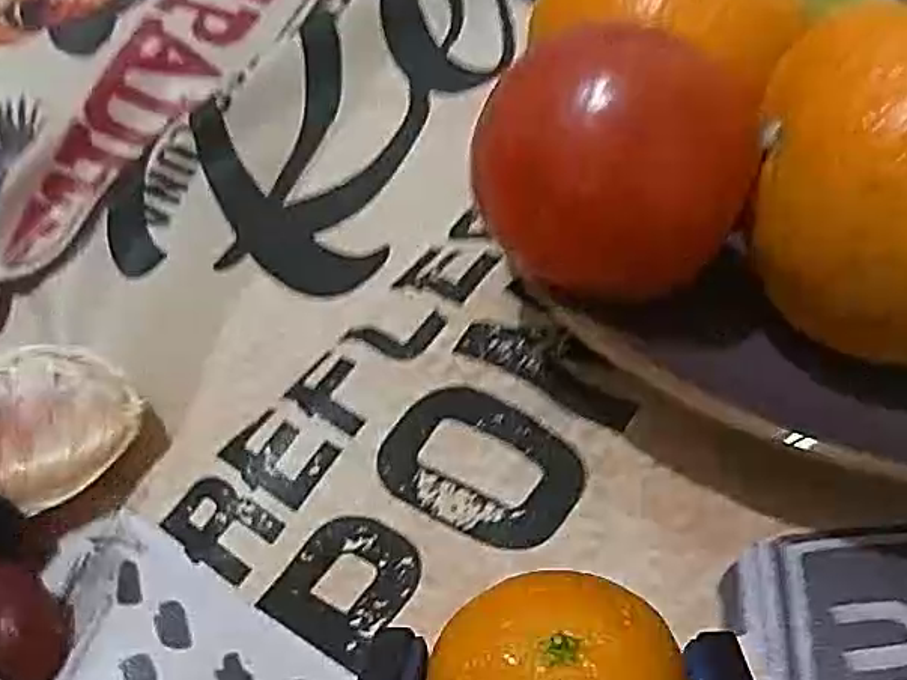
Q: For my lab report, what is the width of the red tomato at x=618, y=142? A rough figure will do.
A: Around 2 in, I'd say.
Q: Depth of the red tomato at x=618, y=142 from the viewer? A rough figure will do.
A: 5 in or so.
